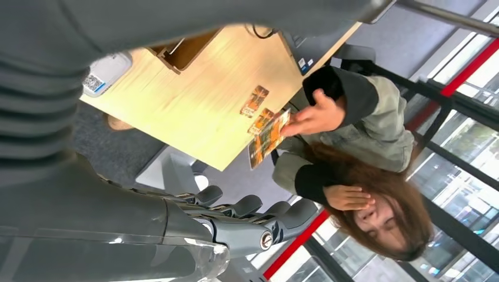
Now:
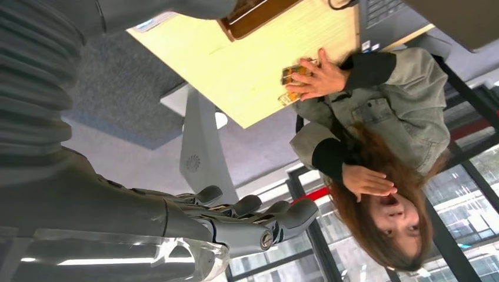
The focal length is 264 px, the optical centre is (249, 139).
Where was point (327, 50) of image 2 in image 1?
[272, 74]
